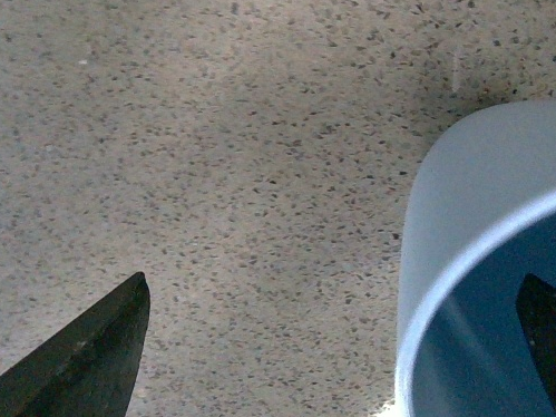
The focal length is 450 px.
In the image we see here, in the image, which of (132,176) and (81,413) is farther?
(132,176)

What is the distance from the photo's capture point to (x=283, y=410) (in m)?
0.219

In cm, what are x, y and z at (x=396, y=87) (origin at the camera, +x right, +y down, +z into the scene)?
(4.3, -4.4, 16.1)

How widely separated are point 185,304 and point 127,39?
0.405 feet

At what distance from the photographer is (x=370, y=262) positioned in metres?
0.186

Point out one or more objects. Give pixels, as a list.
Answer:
- cup [499, 178]

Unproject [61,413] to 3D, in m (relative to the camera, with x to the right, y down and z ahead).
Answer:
(-0.033, 0.031, 0.069)

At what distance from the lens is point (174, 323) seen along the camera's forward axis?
0.728 ft

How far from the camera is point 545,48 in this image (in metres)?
0.143

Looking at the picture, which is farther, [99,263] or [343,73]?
[99,263]

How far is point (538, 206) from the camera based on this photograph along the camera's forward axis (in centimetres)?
6.8

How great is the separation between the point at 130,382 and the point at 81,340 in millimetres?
21

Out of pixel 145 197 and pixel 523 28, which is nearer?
pixel 523 28

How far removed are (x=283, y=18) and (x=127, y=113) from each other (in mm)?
81

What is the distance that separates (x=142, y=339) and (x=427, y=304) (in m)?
0.062

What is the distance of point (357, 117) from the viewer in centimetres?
16.8

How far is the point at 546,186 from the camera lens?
6.9 centimetres

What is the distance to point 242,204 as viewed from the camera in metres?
0.195
